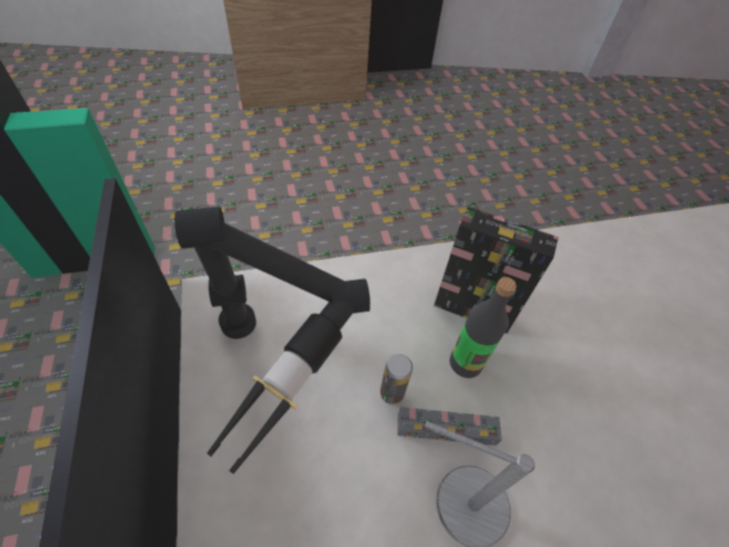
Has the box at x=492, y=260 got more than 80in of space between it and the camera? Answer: No.
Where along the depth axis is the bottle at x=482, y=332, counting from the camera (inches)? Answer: 33.1in.
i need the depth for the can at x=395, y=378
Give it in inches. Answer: 33.0in.
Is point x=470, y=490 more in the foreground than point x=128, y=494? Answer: No.
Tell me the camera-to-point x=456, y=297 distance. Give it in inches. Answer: 40.9in.
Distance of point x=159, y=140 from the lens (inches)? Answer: 100.4in.
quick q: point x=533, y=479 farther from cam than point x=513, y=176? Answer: No.
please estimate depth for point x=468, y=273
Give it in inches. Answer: 37.8in.
